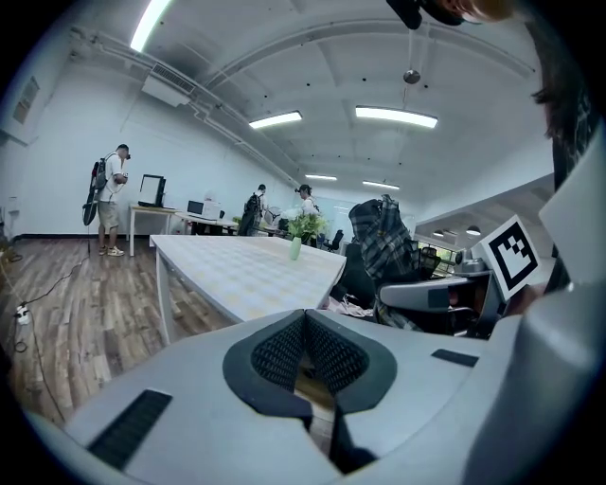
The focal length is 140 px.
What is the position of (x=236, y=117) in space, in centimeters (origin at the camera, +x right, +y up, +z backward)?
(-177.1, 329.2, -288.8)

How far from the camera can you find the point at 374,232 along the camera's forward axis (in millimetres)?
173

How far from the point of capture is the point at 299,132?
394.2 cm

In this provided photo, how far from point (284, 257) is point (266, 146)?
511.4cm

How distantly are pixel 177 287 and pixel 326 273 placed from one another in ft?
5.843

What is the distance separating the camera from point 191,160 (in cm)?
274.7

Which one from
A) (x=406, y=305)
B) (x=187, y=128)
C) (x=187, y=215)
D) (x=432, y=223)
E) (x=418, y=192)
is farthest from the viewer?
(x=418, y=192)

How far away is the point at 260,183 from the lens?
17.443ft

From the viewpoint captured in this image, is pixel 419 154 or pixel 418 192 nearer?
pixel 419 154

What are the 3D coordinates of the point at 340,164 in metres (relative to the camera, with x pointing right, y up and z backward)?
(1.586, 3.325, -5.592)

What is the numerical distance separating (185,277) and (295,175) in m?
7.142

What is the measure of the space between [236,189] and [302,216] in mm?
4505

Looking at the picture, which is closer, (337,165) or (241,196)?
(241,196)

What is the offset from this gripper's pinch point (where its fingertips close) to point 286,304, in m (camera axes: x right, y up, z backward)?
(-0.053, -0.113, -0.253)

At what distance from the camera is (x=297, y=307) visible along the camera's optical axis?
1.182 feet

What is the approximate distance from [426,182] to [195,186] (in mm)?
8092

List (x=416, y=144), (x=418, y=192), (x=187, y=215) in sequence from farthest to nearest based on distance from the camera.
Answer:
(x=418, y=192) → (x=416, y=144) → (x=187, y=215)

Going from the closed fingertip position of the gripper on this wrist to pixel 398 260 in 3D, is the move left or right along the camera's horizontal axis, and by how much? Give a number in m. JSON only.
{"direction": "right", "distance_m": 0.105}

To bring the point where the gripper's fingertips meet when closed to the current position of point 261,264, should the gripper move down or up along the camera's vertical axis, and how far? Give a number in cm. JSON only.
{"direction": "down", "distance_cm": 4.7}

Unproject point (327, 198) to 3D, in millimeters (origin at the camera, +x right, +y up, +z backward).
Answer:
(1101, 2013, -6402)

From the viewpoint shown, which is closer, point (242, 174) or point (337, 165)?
point (242, 174)

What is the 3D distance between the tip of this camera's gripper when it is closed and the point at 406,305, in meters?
0.102

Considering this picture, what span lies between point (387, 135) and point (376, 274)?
4.802 m

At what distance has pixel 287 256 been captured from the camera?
0.882 meters

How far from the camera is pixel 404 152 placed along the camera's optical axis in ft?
11.587

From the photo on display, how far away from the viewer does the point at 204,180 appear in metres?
3.251

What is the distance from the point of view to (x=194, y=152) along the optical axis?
2.723 metres
